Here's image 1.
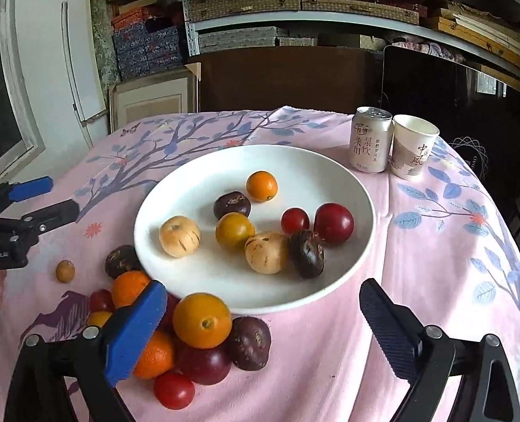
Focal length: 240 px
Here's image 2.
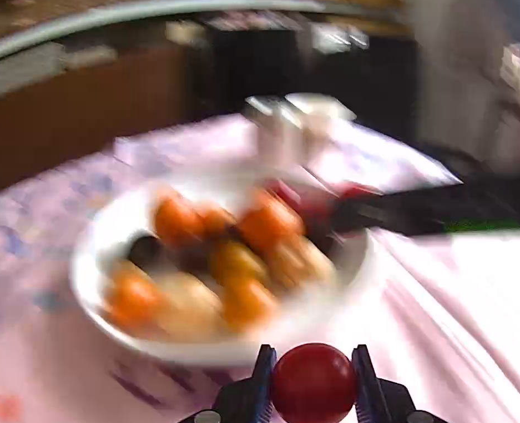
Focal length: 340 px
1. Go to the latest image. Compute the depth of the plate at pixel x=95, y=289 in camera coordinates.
Approximately 236 millimetres
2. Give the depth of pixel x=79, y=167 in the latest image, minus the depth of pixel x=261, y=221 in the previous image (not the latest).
229 millimetres
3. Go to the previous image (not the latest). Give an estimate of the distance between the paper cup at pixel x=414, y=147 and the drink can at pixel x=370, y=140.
Approximately 63 millimetres
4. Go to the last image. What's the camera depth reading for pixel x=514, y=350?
Approximately 194 millimetres
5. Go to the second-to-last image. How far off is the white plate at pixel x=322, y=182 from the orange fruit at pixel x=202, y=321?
Approximately 232 millimetres
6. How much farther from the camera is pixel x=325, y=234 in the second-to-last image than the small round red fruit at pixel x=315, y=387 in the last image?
122 millimetres
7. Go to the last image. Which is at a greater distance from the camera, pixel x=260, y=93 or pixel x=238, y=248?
Pixel x=260, y=93
